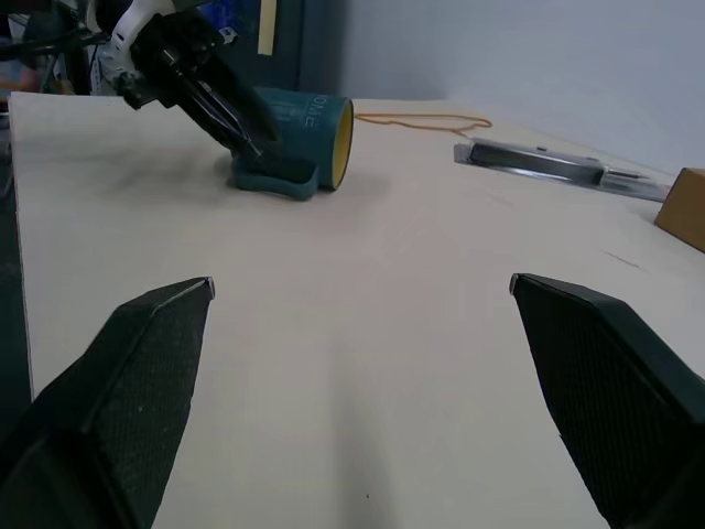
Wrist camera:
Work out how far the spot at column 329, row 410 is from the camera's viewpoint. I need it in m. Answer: 0.168 m
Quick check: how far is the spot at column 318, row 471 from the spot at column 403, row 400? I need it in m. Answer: 0.047 m
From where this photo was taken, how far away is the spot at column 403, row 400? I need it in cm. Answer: 17.6 cm
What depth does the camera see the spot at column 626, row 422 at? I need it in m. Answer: 0.064 m
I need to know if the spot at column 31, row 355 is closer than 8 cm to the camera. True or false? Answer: false
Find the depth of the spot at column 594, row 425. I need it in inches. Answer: 2.8 in
